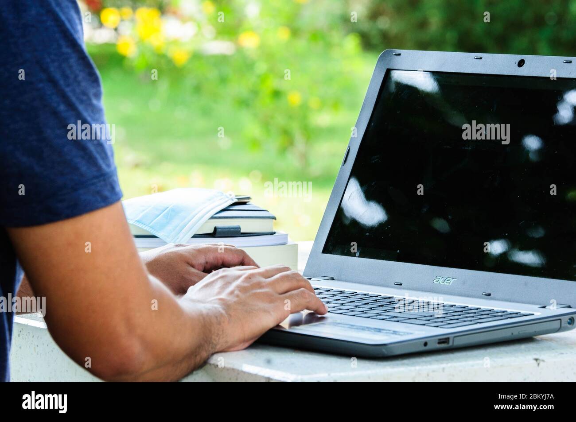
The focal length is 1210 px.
1. how far away is the white book seen at <268, 254> from the blue surgical face mask seen at <175, 212>
The blue surgical face mask seen at <175, 212> and the white book seen at <268, 254> sit about 0.13 m from each other.
2. Please report the distance between the lens and the white book seen at <268, 254>.
In camera coordinates, the white book seen at <268, 254> has a depth of 1.55 m.
3. Which has the larger distance to the camera, the silver laptop keyboard or the blue surgical face mask?
Depth comparison of the silver laptop keyboard and the blue surgical face mask: the farther is the blue surgical face mask.
